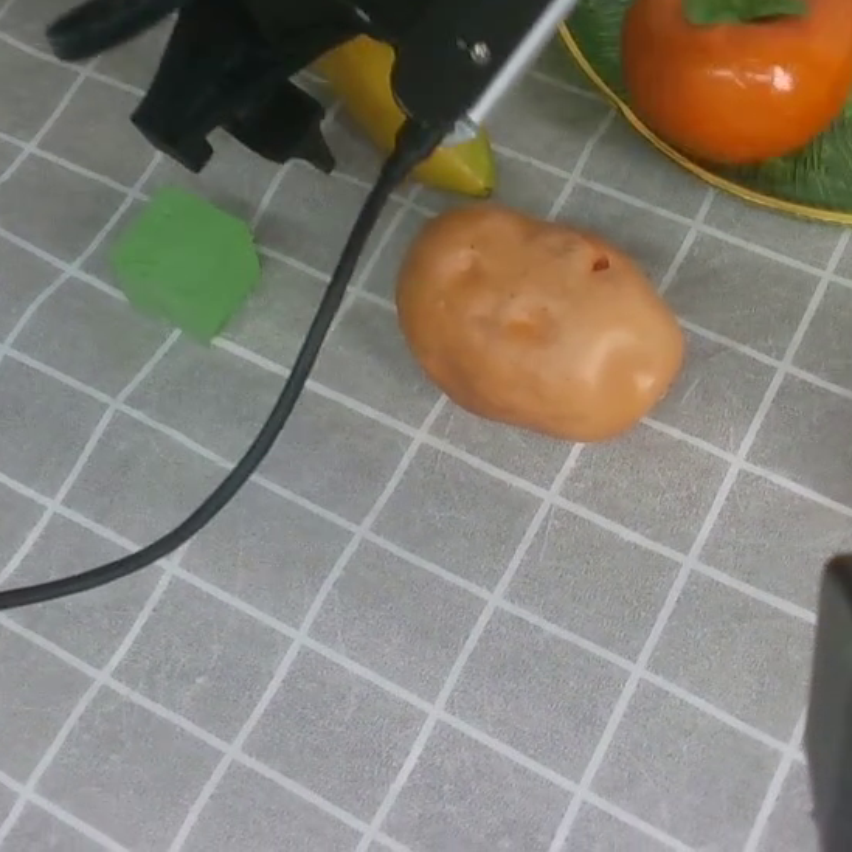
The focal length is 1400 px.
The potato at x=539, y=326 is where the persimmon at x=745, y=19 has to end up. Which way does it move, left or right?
left

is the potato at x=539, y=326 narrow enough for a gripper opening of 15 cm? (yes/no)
yes

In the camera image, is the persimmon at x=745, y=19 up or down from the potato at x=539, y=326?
up

